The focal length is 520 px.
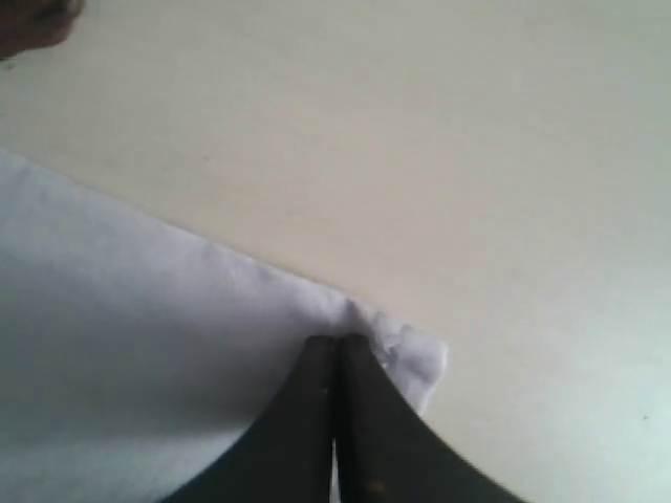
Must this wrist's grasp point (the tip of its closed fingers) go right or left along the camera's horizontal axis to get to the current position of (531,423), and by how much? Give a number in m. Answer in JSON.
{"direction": "right", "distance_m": 0.049}

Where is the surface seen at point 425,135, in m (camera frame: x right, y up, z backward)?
(0.022, 0.024, -0.128)

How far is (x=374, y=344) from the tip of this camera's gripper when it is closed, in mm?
11

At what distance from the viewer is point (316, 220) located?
4.77 inches

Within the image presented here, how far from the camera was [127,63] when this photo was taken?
0.369 ft

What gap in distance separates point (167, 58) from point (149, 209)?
0.110ft

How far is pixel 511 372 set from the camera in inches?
5.22

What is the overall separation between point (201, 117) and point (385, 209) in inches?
1.87

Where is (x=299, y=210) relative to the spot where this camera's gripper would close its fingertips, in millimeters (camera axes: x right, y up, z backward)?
(-10, 39, 0)

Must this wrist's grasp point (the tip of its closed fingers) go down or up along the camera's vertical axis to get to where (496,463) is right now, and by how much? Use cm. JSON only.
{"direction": "down", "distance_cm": 2.5}

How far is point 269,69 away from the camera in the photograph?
0.119m

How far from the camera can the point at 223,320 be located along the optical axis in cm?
11.5

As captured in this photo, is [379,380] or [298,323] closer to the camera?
[379,380]

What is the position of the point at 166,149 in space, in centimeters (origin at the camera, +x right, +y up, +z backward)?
(-3.7, 1.8, -11.4)

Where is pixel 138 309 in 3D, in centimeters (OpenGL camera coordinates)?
(-4.2, -1.7, -11.1)

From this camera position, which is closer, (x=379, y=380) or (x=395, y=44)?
(x=379, y=380)

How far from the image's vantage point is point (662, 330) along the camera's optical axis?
0.143 meters

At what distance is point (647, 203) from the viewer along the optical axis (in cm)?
14.2

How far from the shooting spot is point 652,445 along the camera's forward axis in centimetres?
14.2

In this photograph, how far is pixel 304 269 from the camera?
121mm

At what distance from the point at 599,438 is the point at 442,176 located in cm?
8.2

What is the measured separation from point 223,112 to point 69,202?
0.123ft

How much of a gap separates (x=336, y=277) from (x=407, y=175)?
0.030 metres

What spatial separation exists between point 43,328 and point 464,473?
0.087 metres
